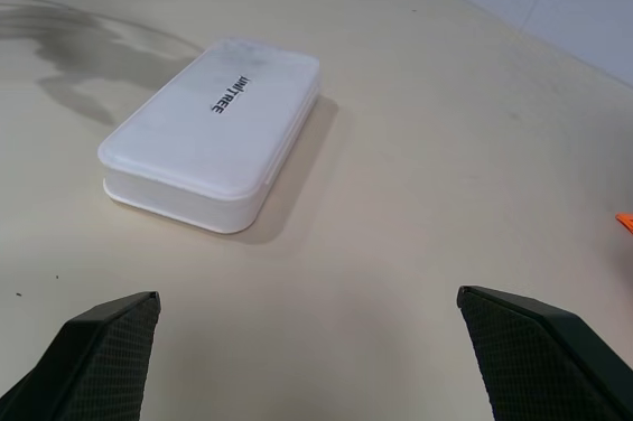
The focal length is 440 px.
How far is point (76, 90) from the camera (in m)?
0.274
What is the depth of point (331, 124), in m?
0.299
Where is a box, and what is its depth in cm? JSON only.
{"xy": [197, 158], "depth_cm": 20.1}
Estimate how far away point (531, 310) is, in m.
0.076
